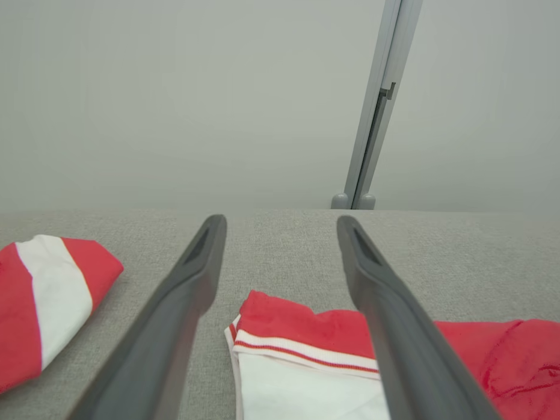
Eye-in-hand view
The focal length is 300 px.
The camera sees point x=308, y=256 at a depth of 0.320 m.
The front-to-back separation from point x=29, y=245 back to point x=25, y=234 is 0.091 m.
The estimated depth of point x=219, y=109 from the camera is 0.595 m.
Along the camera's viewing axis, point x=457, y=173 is 0.715 m out.
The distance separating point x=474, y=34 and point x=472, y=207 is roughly 0.435 m.
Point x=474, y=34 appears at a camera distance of 0.546 m.
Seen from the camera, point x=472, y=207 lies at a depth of 0.775 m.
